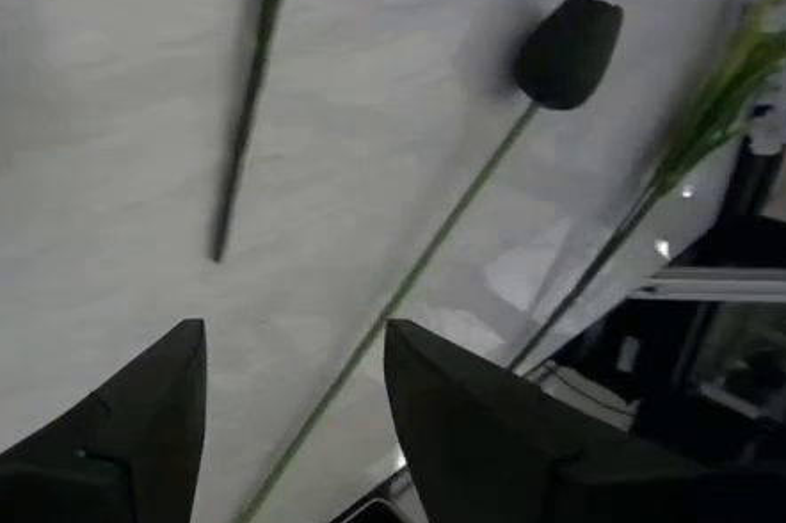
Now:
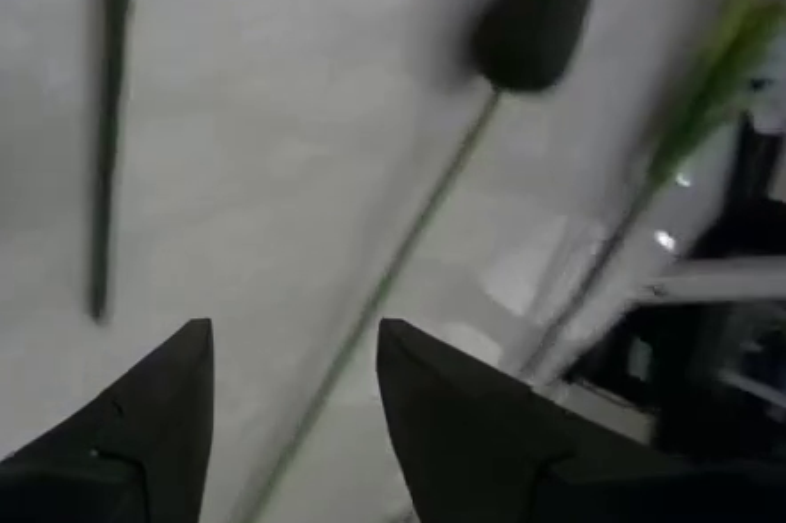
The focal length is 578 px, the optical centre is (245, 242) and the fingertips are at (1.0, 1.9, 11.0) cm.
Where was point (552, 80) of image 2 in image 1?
[580, 102]
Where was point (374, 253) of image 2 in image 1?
[412, 240]
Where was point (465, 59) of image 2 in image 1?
[507, 76]
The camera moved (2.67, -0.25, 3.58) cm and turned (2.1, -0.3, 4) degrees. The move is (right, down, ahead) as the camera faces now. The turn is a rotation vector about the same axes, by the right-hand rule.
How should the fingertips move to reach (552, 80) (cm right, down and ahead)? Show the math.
In image 1: (580, 102)
Lens distortion: small, but there's too little parallax to triangulate reliably
Depth by eye: about 20.0 cm
Right of the camera = (x - centre x) * depth / focal length = (552 - 245) * 20.0 / 578 = 10.6 cm
Down from the camera = (y - centre y) * depth / focal length = (80 - 242) * 20.0 / 578 = -5.6 cm
From the fingertips = (right, down, depth) - fingertips = (10.6, -5.6, 20.0) - (1.0, 1.9, 11.0) = (9.6, -7.5, 9.0) cm
Is that point where the fingertips would close? no
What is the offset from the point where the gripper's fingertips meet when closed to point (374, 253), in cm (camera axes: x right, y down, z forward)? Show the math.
In image 1: (412, 240)
Lens distortion: small
Without the rotation = (412, 240) rotated by (-2.1, 0.3, -4) degrees = (416, 249)
Parallax in x = 416 - 374 = 42 px
Pixels from centre = 416 - 245 = 171 px
Depth = (focal length * move right - pixels from centre * move ahead) / parallax = (578 * 2.67 - 171 * 3.58) / 42 = (1543.26 - 612.18) / 42 = 931.08 / 42 = 22.2 cm
Right of the camera = (x - centre x) * depth / focal length = (374 - 245) * 22.2 / 578 = 5.0 cm
Down from the camera = (y - centre y) * depth / focal length = (253 - 242) * 22.2 / 578 = 0.4 cm
From the fingertips = (right, down, depth) - fingertips = (5.0, 0.4, 22.2) - (1.0, 1.9, 11.0) = (4.0, -1.5, 11.2) cm
Is that point where the fingertips would close? no
